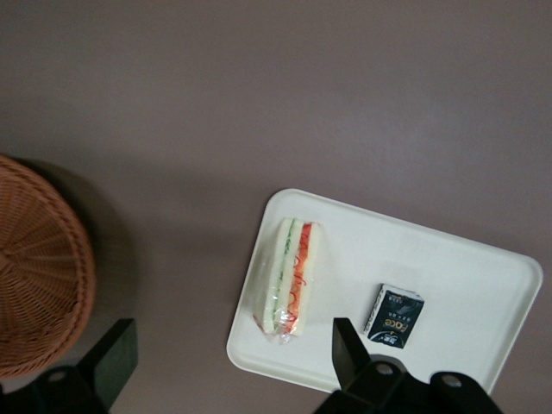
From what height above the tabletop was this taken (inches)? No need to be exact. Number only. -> 17
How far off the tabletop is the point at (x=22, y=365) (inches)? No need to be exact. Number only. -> 2
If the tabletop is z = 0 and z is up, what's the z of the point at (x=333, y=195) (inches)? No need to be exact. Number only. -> 0
